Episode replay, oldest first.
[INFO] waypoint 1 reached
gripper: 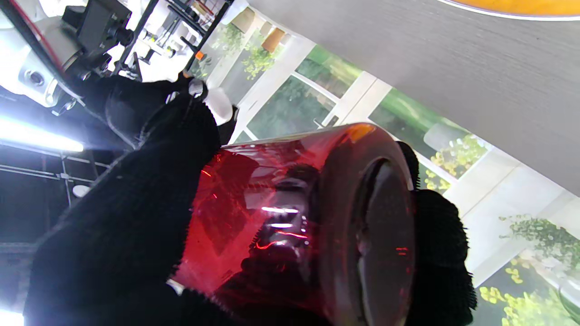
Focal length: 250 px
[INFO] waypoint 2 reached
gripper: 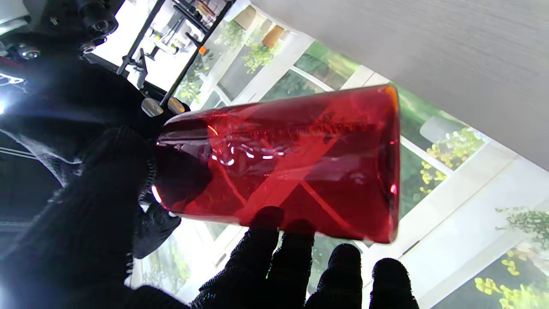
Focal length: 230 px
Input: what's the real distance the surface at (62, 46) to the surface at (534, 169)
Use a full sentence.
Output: The segment joining the surface at (62, 46) and the surface at (534, 169) has a length of 0.583 m.
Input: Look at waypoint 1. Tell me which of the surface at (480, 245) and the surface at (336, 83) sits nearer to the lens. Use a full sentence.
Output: Looking at the surface at (480, 245) and the surface at (336, 83), what sits nearer the lens is the surface at (480, 245).
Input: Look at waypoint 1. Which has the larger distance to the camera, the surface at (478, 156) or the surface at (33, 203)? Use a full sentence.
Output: Of the surface at (478, 156) and the surface at (33, 203), the one with the larger depth is the surface at (33, 203).
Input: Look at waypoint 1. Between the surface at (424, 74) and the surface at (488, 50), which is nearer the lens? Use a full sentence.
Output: Looking at the surface at (488, 50) and the surface at (424, 74), what sits nearer the lens is the surface at (488, 50).
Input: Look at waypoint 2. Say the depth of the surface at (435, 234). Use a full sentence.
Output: The estimated depth of the surface at (435, 234) from the camera is 0.411 m.
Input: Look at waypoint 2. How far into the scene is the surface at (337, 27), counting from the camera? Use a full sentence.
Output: The surface at (337, 27) is at a depth of 0.484 m.
